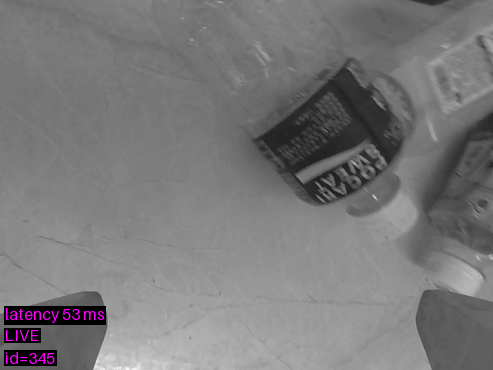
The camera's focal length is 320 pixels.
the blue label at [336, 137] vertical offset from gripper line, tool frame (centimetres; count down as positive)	-3.2
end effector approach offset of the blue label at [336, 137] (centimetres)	6.2
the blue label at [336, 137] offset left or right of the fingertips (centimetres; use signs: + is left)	-3.2
